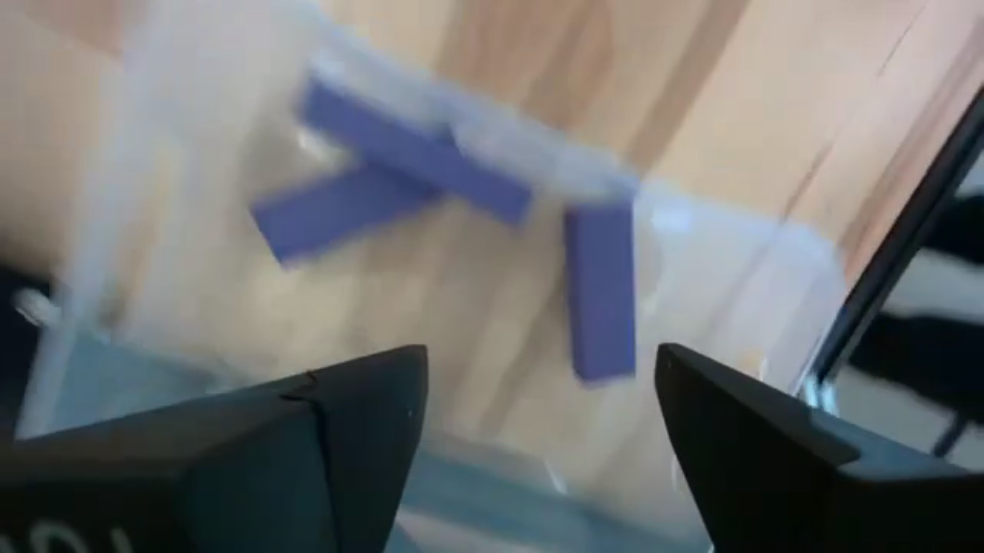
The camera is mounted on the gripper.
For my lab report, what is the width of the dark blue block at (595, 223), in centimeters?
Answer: 2.7 cm
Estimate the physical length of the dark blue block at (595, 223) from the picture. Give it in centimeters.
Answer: 7.5 cm
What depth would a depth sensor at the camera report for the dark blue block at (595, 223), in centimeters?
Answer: 19.9 cm
